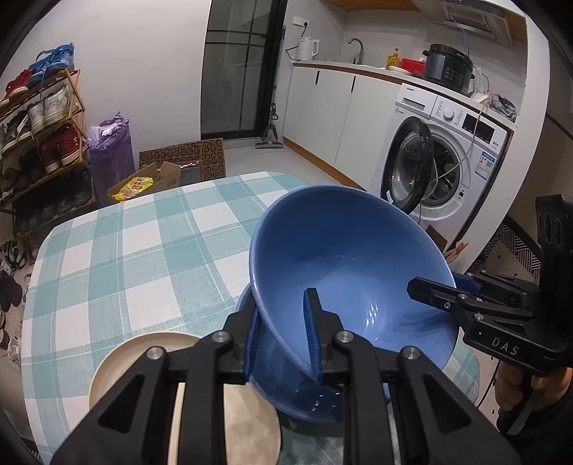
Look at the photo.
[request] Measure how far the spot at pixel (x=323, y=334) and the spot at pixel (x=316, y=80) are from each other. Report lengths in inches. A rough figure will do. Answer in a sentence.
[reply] A straight line from the spot at pixel (x=323, y=334) to the spot at pixel (x=316, y=80) would be 74 inches long.
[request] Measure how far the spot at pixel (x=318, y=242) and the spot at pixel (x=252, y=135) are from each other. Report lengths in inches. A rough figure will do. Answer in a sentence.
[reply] A straight line from the spot at pixel (x=318, y=242) to the spot at pixel (x=252, y=135) would be 79 inches long.
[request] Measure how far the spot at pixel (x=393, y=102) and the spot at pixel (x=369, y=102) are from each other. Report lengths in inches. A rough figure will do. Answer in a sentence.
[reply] A straight line from the spot at pixel (x=393, y=102) to the spot at pixel (x=369, y=102) would be 7 inches long.
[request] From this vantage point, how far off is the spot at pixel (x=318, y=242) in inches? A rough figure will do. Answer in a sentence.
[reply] The spot at pixel (x=318, y=242) is at a depth of 8 inches.
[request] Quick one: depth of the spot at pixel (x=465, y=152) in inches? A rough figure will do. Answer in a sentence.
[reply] Relative to the camera, the spot at pixel (x=465, y=152) sits at a depth of 26 inches.
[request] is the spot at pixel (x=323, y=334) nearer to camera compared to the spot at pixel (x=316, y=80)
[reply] Yes
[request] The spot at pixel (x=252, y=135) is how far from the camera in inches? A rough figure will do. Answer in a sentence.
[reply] The spot at pixel (x=252, y=135) sits 76 inches from the camera.
